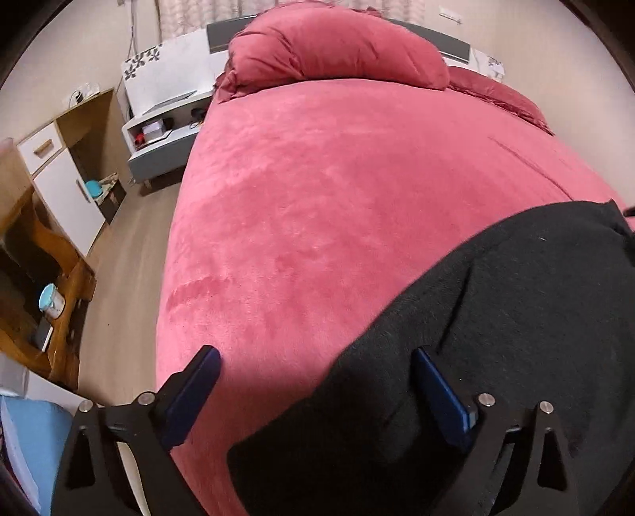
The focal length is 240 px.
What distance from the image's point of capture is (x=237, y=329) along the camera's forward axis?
131 millimetres

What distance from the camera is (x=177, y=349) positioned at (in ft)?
0.415

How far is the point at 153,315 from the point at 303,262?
2.647 feet

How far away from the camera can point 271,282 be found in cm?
14.8

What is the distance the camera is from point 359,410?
3.65 inches

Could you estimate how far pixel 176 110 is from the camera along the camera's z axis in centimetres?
106.2

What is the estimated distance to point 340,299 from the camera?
0.138m

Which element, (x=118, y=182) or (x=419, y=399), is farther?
(x=118, y=182)

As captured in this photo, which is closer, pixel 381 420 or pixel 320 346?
pixel 381 420

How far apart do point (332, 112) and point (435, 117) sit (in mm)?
202

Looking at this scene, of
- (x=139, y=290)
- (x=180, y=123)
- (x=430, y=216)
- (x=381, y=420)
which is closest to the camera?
(x=381, y=420)

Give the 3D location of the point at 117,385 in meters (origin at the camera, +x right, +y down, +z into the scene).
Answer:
(-0.657, 0.371, 0.552)

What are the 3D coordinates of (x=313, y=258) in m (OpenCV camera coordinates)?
(0.000, -0.010, 0.156)

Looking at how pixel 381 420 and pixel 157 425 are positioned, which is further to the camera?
pixel 381 420

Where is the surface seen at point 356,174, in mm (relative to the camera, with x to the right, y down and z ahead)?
(41, -95, 212)

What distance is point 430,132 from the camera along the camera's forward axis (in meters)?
0.285

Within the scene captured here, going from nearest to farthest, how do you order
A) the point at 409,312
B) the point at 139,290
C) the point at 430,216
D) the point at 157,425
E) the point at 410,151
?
the point at 157,425 < the point at 409,312 < the point at 430,216 < the point at 410,151 < the point at 139,290

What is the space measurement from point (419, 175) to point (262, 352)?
0.689 feet

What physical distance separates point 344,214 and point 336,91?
1.562 feet

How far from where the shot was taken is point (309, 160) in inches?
9.20

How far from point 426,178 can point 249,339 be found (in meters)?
0.212

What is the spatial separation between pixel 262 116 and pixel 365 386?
0.437 metres

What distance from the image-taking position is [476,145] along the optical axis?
27.3cm
